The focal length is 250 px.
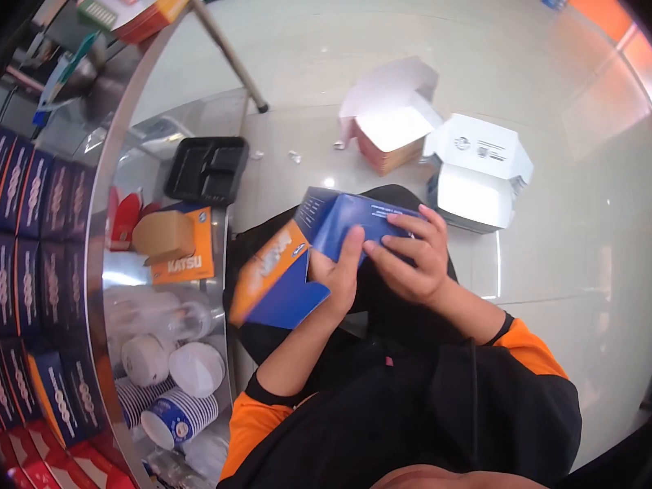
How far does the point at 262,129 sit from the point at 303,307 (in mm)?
689

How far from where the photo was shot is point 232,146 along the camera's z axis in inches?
21.75

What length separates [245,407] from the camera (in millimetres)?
294

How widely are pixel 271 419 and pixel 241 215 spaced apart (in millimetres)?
564

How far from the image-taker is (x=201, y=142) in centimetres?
56.8

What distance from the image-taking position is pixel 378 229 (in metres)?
0.26

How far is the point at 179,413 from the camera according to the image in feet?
1.30

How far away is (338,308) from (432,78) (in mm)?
569

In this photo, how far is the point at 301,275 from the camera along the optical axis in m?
0.23

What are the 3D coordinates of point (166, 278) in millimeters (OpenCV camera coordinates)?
(-426, 87, 569)

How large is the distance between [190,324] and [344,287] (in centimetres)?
48.8

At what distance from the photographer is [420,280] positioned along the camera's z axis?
0.23 metres

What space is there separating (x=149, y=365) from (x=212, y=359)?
0.16 m

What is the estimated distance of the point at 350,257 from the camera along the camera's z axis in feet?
0.75

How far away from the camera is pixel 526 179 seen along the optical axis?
460 millimetres

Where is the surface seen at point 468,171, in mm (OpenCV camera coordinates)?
(338, -177, 510)

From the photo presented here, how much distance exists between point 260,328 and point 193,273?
0.22 metres

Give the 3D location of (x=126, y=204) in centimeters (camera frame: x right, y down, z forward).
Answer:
(-56.2, -11.9, 54.0)
